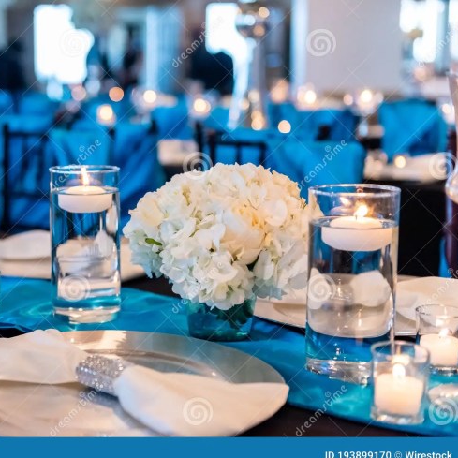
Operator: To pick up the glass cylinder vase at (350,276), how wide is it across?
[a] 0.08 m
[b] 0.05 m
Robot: [a] 0.08 m
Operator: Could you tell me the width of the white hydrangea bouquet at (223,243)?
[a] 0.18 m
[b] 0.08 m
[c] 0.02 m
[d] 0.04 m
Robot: [a] 0.18 m
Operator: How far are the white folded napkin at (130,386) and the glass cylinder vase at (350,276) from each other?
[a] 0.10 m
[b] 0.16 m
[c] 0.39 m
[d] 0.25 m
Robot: [d] 0.25 m
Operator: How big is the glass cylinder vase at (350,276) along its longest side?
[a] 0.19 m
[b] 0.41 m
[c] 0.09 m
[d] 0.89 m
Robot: [a] 0.19 m
